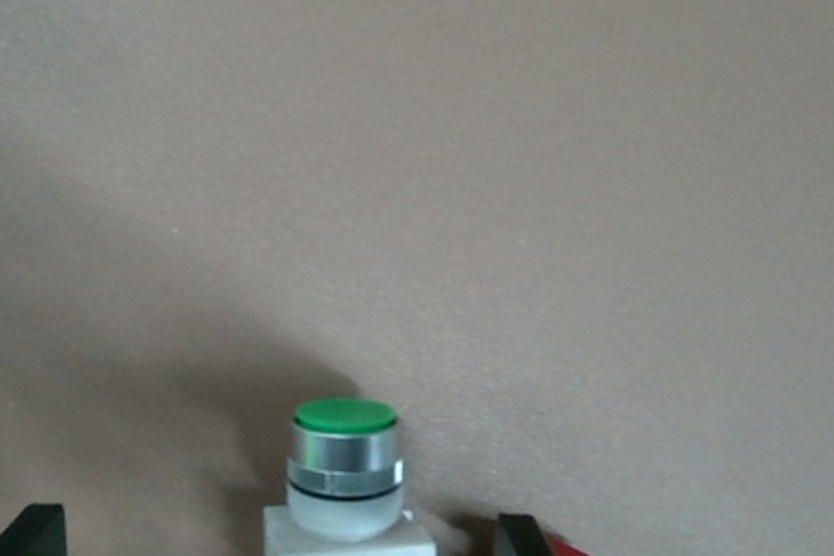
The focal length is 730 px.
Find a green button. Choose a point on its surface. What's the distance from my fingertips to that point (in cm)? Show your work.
Where the fingertips would meet: pixel (282, 555), depth ~ 16.4 cm
Green button: pixel (341, 413), depth ~ 16.5 cm
Forward = object depth - fingertip depth = 16.5 - 16.4 = 0.1 cm
Right of the fingertips ~ 1.3 cm
Down from the fingertips ~ -3.2 cm
Total distance = sqrt(forward**2 + right**2 + down**2) = sqrt(0.1**2 + 1.3**2 + (-3.2)**2) = 3.5 cm
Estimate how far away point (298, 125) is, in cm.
17.7
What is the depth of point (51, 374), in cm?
17.0
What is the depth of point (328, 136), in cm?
17.9
